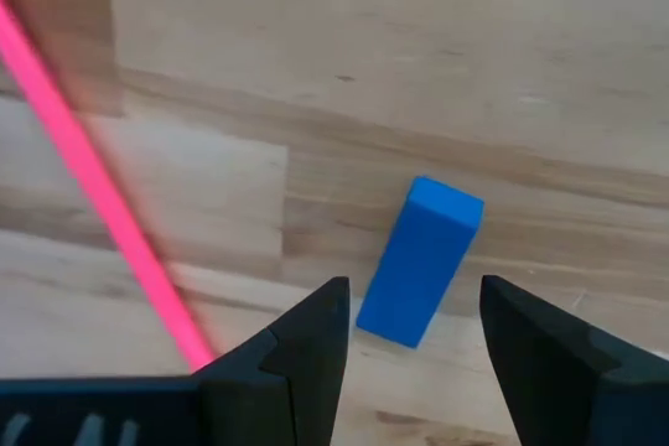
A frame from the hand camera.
How much should the claw move across and up or down to aim at the blue eraser @ (x=439, y=222) (centimeters)? A rough figure will do.
0 centimeters to the right / 2 centimeters up

Robot, how far forward along the gripper's pointing direction is the pink pencil @ (x=11, y=43) from your fingertips (centimeters)? A rough figure will do.
2 centimeters

left or right of the jaws: the pink pencil @ (x=11, y=43)
1) left 2) right
1)

How far off is the blue eraser @ (x=439, y=222) from whoever took this picture?
1) 21 centimeters 2) 6 centimeters 3) 11 centimeters
3)

